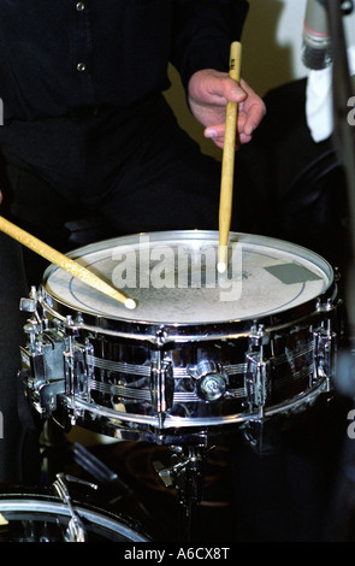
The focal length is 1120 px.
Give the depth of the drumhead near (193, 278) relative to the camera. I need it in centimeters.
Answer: 145.6 centimeters
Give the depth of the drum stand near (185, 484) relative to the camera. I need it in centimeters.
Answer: 142.2 centimeters
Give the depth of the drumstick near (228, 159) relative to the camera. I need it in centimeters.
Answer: 147.2 centimeters
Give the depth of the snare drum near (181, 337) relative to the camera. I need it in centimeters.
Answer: 128.6 centimeters
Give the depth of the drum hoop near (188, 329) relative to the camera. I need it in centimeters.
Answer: 128.0 centimeters
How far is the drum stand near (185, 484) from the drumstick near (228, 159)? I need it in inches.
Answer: 16.8 inches
